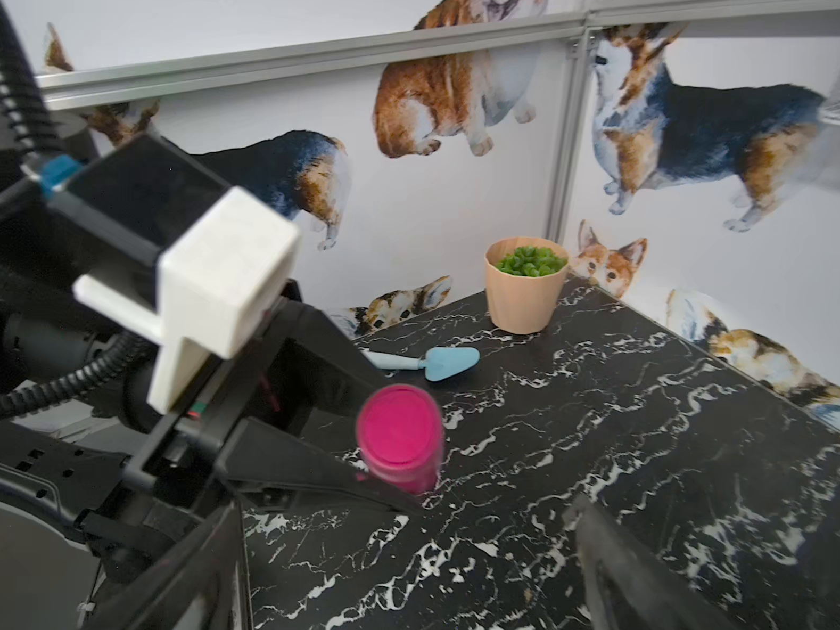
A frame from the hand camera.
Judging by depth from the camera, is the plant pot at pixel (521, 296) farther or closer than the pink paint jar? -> farther
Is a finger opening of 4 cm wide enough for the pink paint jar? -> yes
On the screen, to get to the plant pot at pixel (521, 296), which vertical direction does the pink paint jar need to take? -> up
